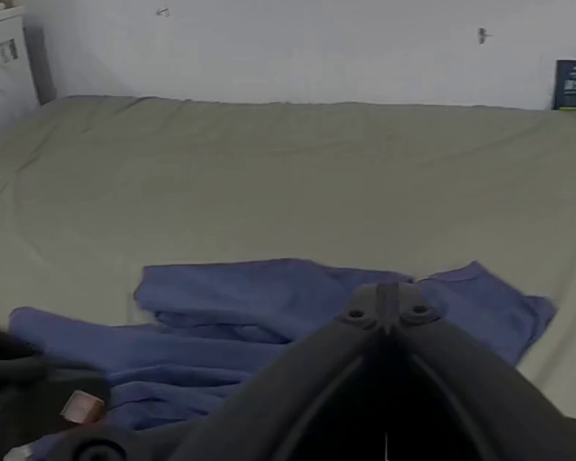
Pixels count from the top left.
which farther the shirt at 262,321 vs the surface at 385,149: the surface at 385,149
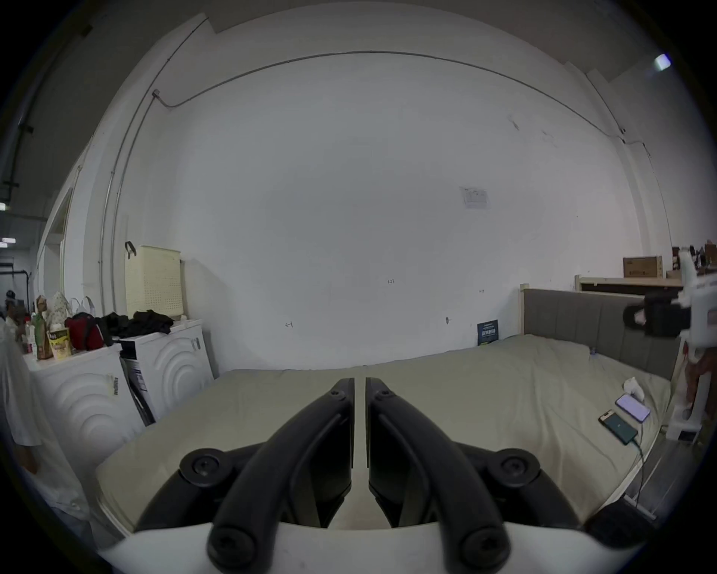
which farther the surface at 530,340 vs the surface at 346,104: the surface at 346,104
